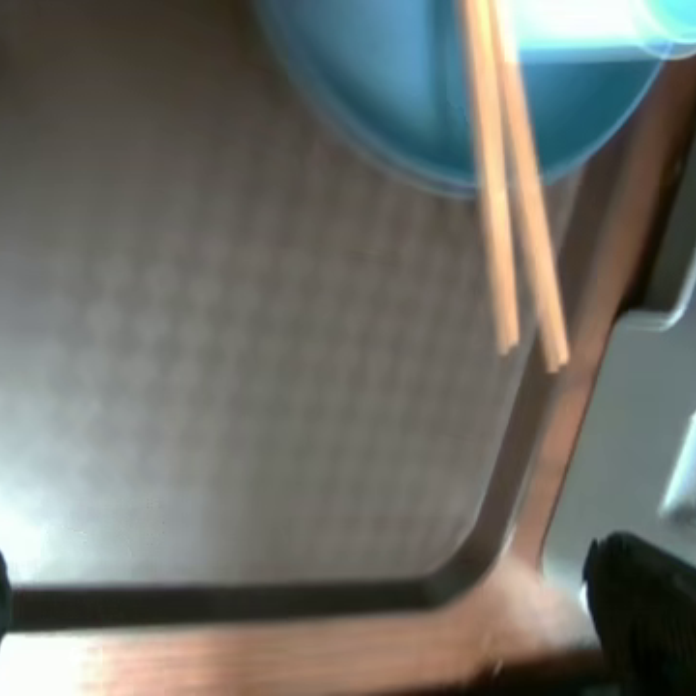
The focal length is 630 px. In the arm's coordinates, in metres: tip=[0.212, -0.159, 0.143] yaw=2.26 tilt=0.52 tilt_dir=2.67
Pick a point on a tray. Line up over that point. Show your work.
Tray: pixel (186, 399)
Spot straight below the gripper: (92, 343)
Gap right in the picture ≈ 0.035 m
Gap up in the picture ≈ -0.026 m
Picture right, in the arm's axes = (cos(yaw), sin(yaw)) = (cos(2.26), sin(2.26)) = (-0.636, 0.772)
Picture up, in the arm's axes = (-sin(yaw), cos(yaw)) = (-0.772, -0.636)
Move = gap right · picture right + gap up · picture up = 0.035 · (-0.636, 0.772) + (-0.026) · (-0.772, -0.636) = (-0.002, 0.044) m
New position = tip + move = (0.212, -0.159) + (-0.002, 0.044) = (0.210, -0.115) m
Length of the move = √((-0.002)² + 0.044²) = 0.044 m
Lined up before the move (within 0.02 m)? 0.044 ≥ 0.02, so no
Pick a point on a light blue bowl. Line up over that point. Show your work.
Light blue bowl: pixel (368, 51)
Spot straight below the gripper: (92, 343)
Gap right in the picture ≈ 0.111 m
Gap up in the picture ≈ 0.108 m
Picture right, in the arm's axes = (cos(yaw), sin(yaw)) = (cos(2.26), sin(2.26)) = (-0.636, 0.772)
Picture up, in the arm's axes = (-sin(yaw), cos(yaw)) = (-0.772, -0.636)
Move = gap right · picture right + gap up · picture up = 0.111 · (-0.636, 0.772) + 0.108 · (-0.772, -0.636) = (-0.154, 0.017) m
New position = tip + move = (0.212, -0.159) + (-0.154, 0.017) = (0.058, -0.142) m
Length of the move = √((-0.154)² + 0.017²) = 0.155 m
Lined up before the move (within 0.02 m)? 0.155 ≥ 0.02, so no
